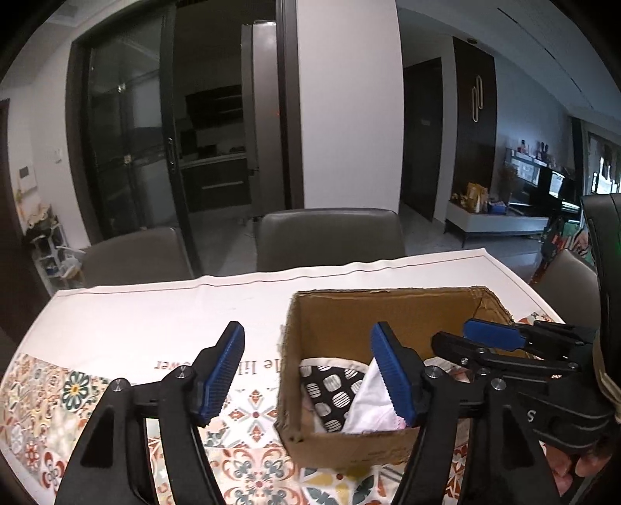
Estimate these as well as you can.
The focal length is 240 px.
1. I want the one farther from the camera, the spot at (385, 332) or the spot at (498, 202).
My answer is the spot at (498, 202).
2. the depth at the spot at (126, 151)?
About 103.0 centimetres from the camera.
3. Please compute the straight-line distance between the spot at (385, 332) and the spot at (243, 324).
Approximately 33.6 centimetres.
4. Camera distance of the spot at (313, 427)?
It's 23.1 centimetres away.
